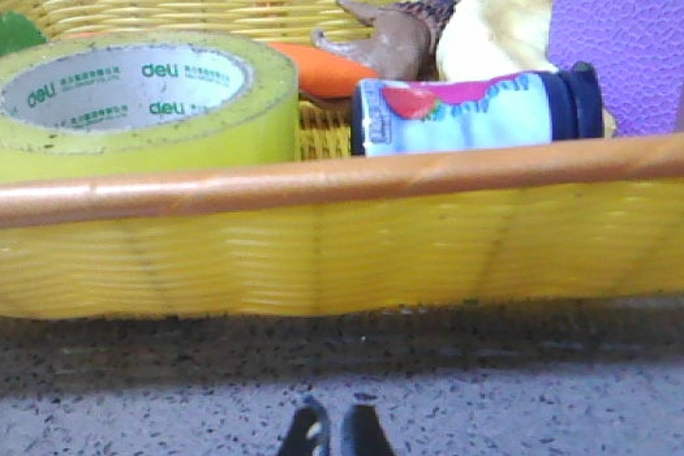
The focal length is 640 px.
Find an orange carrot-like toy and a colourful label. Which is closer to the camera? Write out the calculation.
Orange carrot-like toy: pixel (323, 68), depth ≈ 28.9 cm
Colourful label: pixel (468, 108), depth ≈ 20.7 cm
Comparison: 20.7 < 28.9
Closer to the camera: colourful label
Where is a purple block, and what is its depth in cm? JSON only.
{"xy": [642, 46], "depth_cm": 24.9}
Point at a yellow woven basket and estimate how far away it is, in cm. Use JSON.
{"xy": [299, 258], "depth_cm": 15.6}
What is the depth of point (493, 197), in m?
0.14
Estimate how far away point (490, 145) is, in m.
0.20
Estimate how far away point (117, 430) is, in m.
0.17
